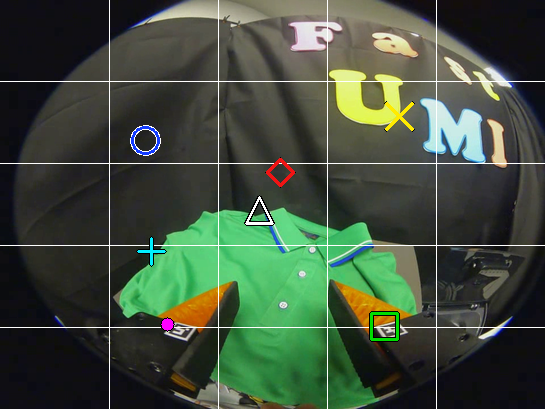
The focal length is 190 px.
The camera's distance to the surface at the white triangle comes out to 90.4 cm.
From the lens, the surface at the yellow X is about 53.9 cm away.
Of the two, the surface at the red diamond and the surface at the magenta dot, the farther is the surface at the red diamond.
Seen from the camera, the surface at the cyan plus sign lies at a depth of 61.2 cm.
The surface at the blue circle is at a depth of 49.8 cm.
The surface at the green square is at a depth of 5.8 cm.
